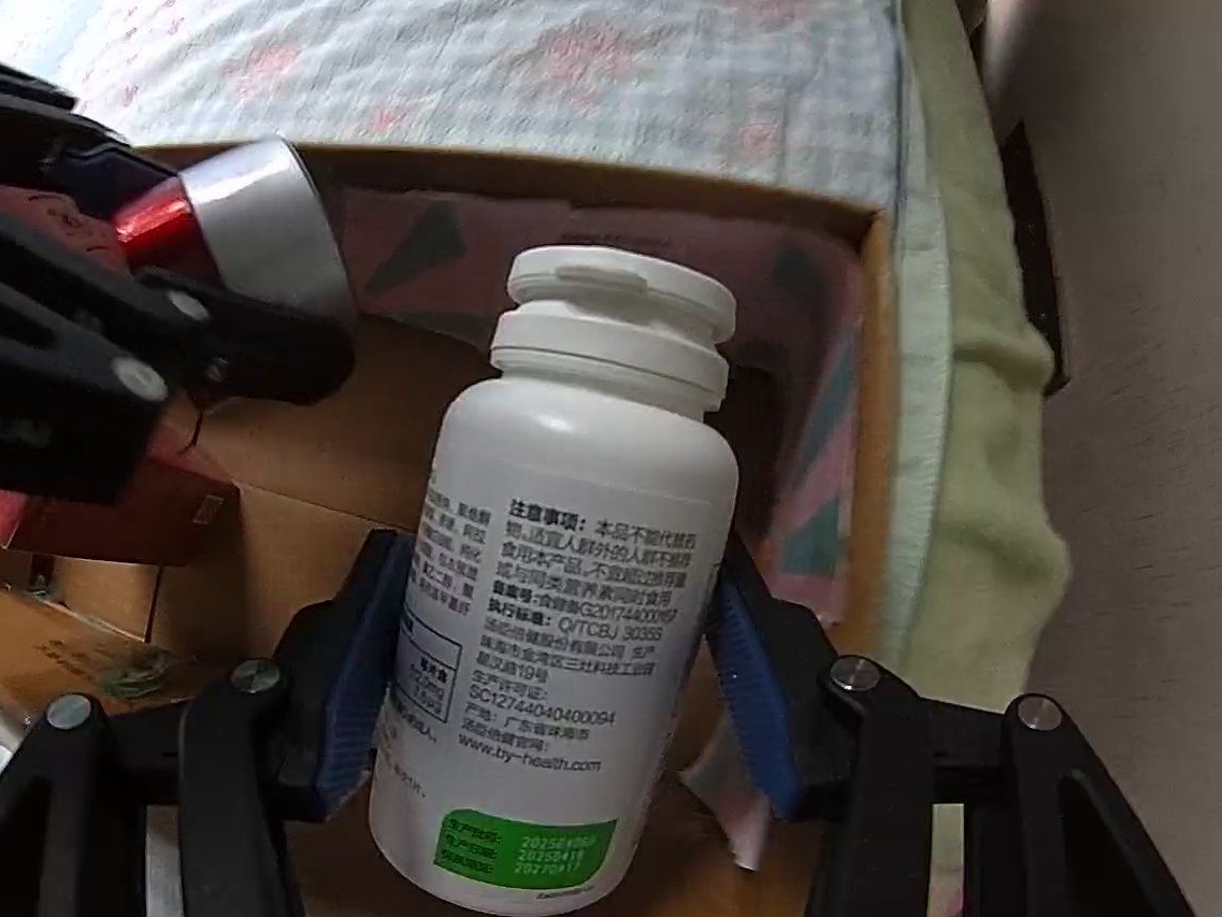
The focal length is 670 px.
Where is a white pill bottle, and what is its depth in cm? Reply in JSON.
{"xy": [579, 491], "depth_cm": 8.7}
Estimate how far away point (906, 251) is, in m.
0.213
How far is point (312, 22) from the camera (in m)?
0.288
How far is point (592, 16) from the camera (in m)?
0.264
